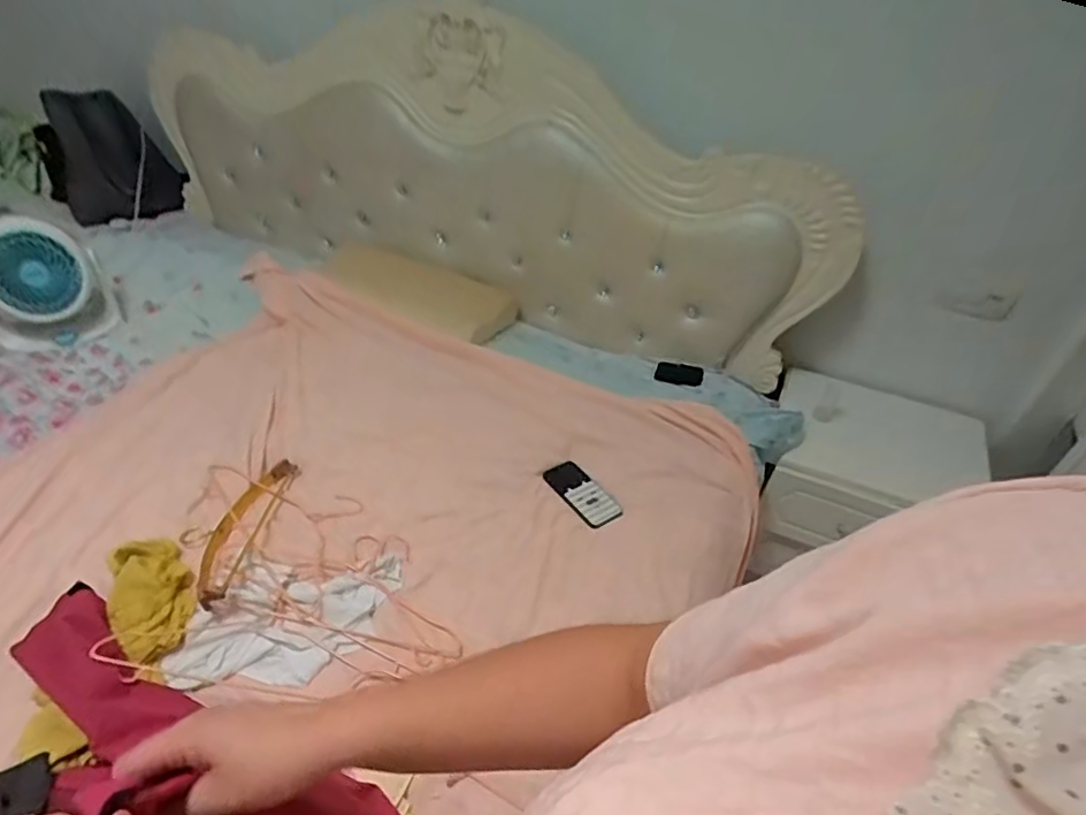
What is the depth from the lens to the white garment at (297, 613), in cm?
96.6
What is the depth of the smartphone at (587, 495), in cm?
123.8
